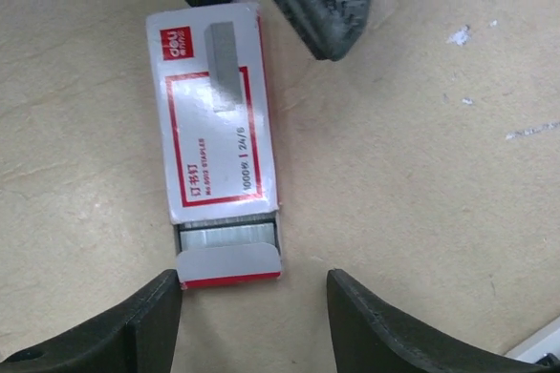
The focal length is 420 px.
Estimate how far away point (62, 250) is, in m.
0.156
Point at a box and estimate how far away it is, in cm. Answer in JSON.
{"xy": [205, 37], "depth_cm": 13.8}
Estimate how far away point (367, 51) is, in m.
0.147
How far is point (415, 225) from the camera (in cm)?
15.1
